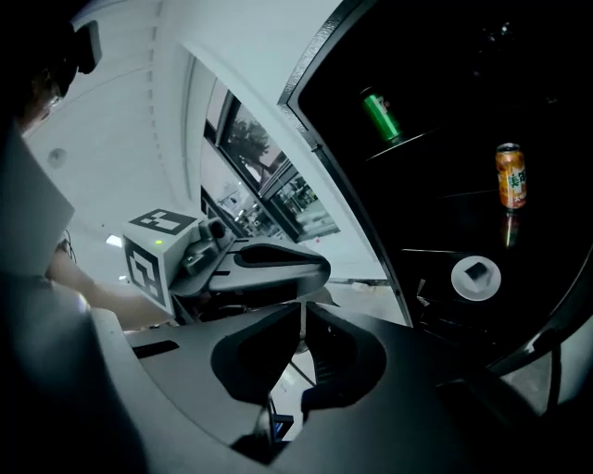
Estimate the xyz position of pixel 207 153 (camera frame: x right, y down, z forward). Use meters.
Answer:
(-1.198, -1.041, 1.394)

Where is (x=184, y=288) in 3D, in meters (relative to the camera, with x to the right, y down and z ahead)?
(-0.087, 0.038, 0.082)

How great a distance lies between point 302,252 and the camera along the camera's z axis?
0.137 metres

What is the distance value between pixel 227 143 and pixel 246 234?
1.757 m

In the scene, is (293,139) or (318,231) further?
(318,231)

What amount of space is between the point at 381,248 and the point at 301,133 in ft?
0.862

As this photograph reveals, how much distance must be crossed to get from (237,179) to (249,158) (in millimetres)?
298

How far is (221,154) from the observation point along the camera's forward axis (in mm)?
1266

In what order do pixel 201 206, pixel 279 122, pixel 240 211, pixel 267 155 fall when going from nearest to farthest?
pixel 279 122
pixel 267 155
pixel 240 211
pixel 201 206

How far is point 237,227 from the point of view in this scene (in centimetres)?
257.8

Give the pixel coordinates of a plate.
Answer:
[476, 278]

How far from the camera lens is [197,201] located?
8.888ft

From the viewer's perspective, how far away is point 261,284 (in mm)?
98

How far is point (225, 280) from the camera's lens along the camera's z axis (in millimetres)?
95

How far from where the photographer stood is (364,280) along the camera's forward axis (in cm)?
102.9

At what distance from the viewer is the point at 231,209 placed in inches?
85.26

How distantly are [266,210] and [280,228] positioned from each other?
0.252 metres

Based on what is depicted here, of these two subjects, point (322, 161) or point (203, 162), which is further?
point (203, 162)
